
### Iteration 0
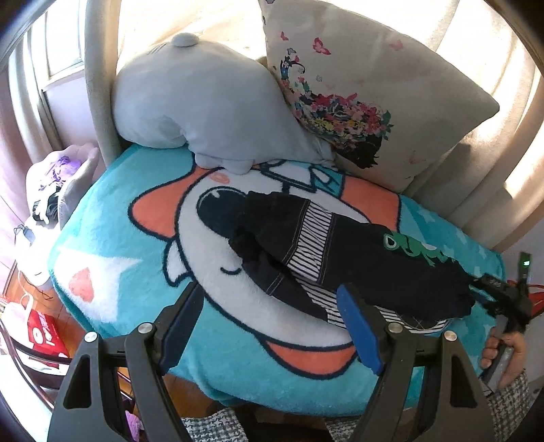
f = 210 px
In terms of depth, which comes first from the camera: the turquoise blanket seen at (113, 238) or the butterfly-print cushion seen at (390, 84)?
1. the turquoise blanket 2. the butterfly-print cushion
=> 2
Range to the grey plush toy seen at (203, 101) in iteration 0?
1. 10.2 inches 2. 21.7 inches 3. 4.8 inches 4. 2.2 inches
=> 1
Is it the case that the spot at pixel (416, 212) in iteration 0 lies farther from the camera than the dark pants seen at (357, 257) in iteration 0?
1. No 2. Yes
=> 2

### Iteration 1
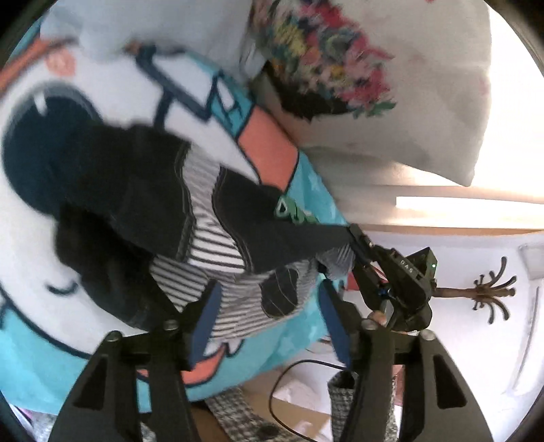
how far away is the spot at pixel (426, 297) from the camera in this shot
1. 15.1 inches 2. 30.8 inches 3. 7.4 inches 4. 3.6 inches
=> 3
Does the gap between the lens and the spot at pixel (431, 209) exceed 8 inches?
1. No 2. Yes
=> 2
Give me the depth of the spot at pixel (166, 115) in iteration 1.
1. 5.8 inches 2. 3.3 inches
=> 1

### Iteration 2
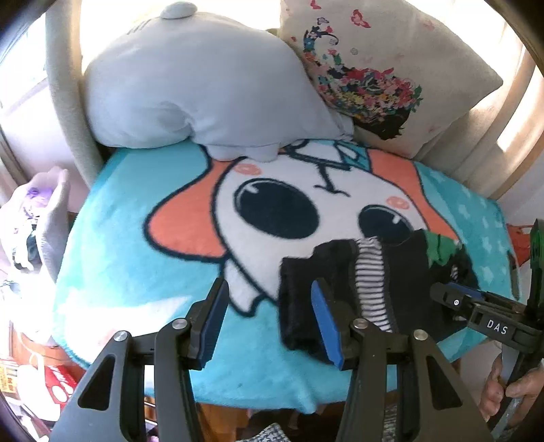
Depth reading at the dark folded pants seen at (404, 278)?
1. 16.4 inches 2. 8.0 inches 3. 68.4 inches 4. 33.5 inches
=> 2

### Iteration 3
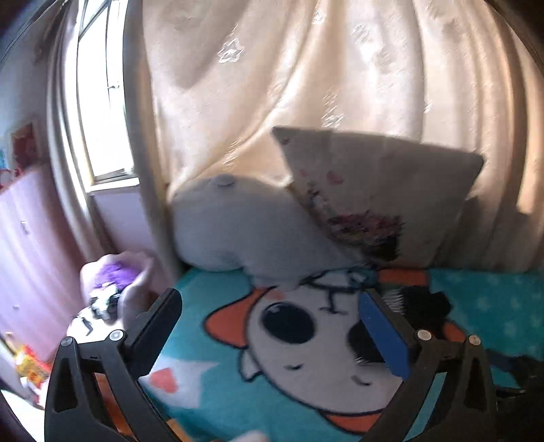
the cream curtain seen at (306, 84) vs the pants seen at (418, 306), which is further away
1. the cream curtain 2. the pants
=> 1
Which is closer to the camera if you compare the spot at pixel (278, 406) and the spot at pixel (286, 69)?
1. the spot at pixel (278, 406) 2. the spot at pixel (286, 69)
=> 1
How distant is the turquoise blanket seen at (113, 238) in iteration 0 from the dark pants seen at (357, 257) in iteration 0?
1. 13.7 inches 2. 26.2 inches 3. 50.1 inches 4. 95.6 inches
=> 1
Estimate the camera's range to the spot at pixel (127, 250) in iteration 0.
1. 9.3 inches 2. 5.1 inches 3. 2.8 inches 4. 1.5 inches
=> 1
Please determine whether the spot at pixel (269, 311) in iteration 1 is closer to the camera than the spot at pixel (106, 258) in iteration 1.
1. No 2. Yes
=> 1
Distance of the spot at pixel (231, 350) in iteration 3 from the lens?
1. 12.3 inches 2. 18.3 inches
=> 1
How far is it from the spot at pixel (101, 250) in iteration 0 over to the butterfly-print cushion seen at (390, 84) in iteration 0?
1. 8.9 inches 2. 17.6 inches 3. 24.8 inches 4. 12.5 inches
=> 2
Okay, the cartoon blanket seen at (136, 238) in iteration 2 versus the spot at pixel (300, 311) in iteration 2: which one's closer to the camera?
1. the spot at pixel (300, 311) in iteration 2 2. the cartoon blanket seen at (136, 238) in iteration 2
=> 1
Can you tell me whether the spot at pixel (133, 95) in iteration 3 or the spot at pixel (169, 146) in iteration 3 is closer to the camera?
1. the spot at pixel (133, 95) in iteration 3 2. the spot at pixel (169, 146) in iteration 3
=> 1
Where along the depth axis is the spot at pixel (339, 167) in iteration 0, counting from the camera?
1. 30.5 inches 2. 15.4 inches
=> 2
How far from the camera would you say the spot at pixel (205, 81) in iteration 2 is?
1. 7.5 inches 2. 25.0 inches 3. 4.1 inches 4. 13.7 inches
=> 1
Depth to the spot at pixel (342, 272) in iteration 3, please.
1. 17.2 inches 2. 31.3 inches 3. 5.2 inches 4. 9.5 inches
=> 1
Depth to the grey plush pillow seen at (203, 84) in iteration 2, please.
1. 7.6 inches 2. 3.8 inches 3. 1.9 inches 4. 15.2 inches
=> 1
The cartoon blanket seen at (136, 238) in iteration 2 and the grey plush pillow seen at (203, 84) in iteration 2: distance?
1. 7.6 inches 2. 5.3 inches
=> 1
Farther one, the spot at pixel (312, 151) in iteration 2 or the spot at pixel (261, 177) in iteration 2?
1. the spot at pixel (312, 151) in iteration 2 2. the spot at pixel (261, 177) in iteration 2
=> 1
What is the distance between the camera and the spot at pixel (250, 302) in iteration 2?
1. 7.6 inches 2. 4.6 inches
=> 1
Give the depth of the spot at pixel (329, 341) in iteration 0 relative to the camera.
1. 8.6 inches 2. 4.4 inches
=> 1
